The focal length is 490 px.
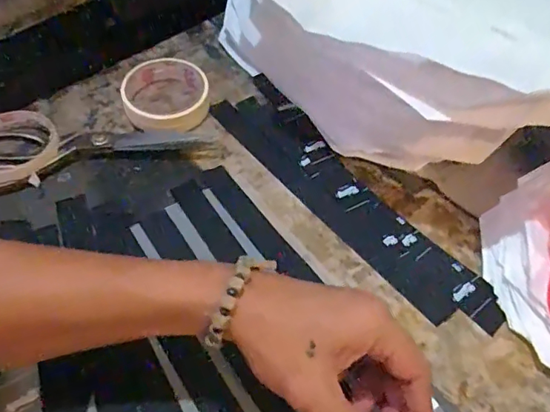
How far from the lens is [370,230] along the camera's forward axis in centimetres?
44.1

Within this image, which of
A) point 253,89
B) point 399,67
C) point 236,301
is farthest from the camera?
point 253,89

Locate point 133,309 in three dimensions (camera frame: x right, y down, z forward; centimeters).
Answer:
(-7.9, 5.8, 27.3)

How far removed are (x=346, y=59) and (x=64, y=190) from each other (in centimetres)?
27.8

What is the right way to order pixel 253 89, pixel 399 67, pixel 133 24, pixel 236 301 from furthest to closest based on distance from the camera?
pixel 133 24 > pixel 253 89 > pixel 399 67 > pixel 236 301

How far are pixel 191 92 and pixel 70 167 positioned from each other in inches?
6.06

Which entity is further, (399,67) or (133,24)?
(133,24)

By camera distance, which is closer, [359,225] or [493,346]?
[493,346]

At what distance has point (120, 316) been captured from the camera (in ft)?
0.903

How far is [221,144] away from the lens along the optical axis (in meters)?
0.499

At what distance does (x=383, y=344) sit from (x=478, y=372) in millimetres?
135

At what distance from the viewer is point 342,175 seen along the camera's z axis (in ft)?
1.552

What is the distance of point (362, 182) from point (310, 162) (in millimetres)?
56

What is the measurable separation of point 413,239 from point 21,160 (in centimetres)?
37.0

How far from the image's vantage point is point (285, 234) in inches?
17.03

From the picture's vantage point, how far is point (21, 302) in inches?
10.77

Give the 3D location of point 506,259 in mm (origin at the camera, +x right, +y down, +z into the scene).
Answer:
(192, 45, 406)

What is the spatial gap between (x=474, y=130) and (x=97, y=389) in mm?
387

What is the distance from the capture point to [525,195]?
0.428m

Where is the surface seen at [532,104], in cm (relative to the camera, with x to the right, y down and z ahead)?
(19.4, -7.7, 36.7)

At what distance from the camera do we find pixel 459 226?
1.476 ft

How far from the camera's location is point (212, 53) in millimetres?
600
